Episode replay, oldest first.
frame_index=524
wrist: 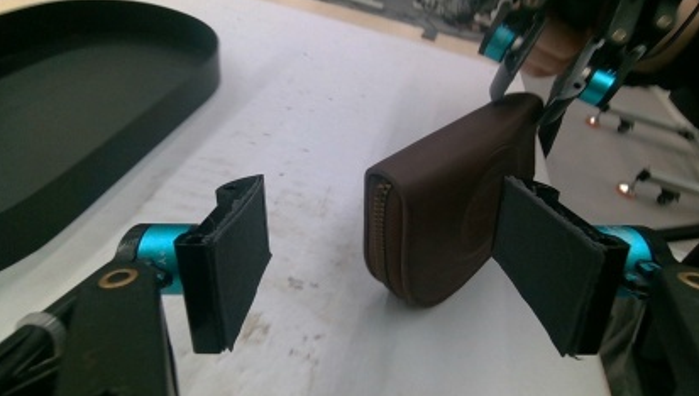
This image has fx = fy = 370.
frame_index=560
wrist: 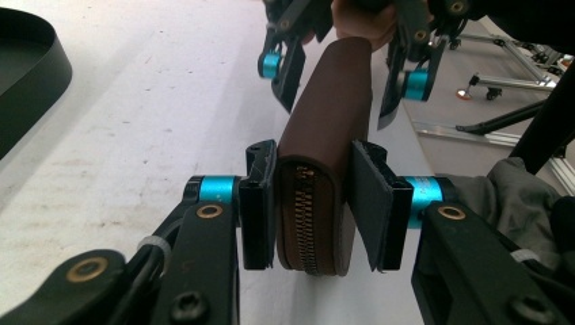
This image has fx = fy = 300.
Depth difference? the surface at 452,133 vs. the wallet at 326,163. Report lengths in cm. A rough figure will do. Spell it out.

One hundred twenty-four centimetres.

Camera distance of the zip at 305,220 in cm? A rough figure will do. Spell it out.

Ten centimetres.

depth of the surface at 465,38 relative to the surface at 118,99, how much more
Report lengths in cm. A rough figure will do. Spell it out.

One hundred eighty-one centimetres.

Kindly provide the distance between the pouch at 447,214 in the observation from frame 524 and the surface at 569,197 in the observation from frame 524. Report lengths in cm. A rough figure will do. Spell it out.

One hundred fifty-one centimetres.

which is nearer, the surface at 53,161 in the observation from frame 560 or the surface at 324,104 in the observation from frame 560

The surface at 324,104 in the observation from frame 560.

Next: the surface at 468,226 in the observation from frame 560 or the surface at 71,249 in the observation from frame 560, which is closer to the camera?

The surface at 468,226 in the observation from frame 560.

